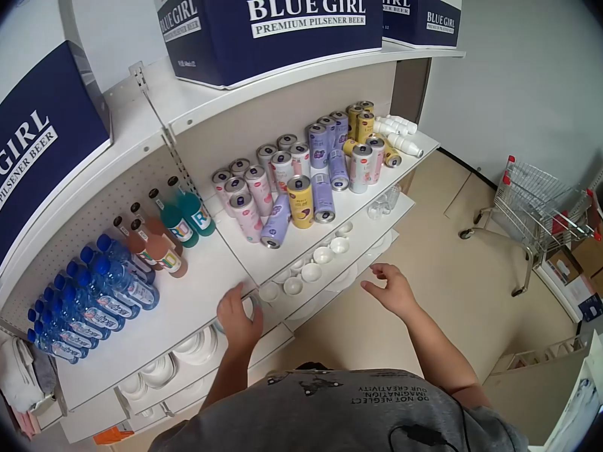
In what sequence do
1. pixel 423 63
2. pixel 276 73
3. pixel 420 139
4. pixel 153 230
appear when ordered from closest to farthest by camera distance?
pixel 276 73 < pixel 153 230 < pixel 420 139 < pixel 423 63

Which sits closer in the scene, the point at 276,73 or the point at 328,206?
the point at 276,73

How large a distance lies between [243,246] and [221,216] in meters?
0.137

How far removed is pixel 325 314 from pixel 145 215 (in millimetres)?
1021

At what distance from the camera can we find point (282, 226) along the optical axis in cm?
56.3

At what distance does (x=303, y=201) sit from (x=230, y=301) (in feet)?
0.898

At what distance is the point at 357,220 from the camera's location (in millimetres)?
1108

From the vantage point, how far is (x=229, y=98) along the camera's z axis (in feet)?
0.696

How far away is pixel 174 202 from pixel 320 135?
0.451 metres

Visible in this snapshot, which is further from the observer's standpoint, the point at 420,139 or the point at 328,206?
the point at 420,139

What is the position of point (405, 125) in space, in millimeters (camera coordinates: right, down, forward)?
(431, -415, 829)

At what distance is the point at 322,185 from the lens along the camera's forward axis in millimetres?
637

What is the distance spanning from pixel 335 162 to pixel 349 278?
2.480 feet

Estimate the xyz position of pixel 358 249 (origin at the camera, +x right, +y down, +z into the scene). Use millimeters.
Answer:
(295, 124, 1179)

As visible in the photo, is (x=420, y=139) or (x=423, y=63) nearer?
(x=420, y=139)

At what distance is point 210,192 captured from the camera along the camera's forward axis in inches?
23.77

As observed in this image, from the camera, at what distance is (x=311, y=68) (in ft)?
0.823

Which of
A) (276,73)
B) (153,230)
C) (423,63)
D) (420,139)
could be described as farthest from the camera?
(423,63)

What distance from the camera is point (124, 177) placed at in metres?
0.412

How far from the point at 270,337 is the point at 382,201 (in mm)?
868

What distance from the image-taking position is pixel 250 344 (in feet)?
1.322

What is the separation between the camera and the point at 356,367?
1175mm

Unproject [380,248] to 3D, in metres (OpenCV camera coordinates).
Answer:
(0.487, 0.139, 1.370)
